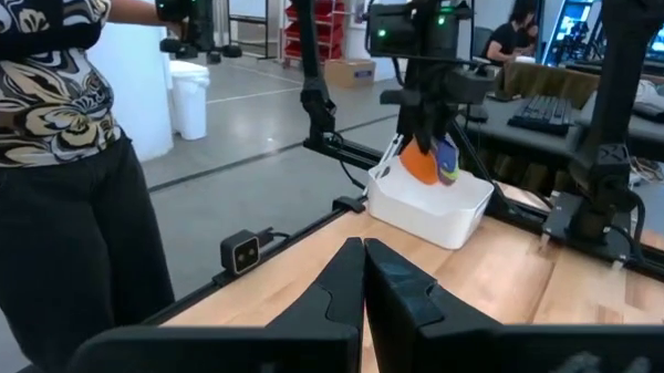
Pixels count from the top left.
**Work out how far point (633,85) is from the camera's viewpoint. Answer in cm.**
48.8 centimeters

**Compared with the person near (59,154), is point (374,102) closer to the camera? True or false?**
false

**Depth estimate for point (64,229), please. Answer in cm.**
55.8 centimeters

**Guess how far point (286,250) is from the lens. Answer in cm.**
54.7 centimeters

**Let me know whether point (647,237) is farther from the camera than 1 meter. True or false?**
false

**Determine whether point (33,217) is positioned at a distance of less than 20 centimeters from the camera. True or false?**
false

